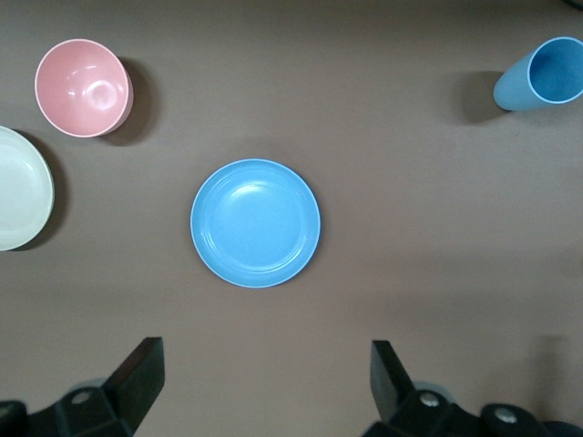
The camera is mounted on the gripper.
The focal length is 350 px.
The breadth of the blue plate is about 20.1 cm.
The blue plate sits 55.7 cm from the camera.
